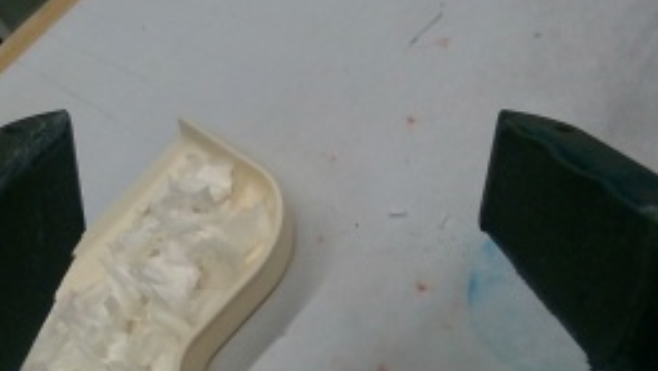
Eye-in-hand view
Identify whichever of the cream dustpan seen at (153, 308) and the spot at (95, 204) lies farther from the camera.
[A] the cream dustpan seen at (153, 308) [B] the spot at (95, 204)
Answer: [B] the spot at (95, 204)
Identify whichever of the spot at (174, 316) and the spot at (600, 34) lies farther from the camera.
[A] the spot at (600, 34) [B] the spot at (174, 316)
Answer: [A] the spot at (600, 34)
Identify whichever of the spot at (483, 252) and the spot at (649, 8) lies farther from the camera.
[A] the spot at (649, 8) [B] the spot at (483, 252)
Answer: [A] the spot at (649, 8)
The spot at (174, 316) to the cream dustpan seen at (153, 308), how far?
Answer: 0.009 m
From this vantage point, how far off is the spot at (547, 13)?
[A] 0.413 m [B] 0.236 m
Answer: [B] 0.236 m
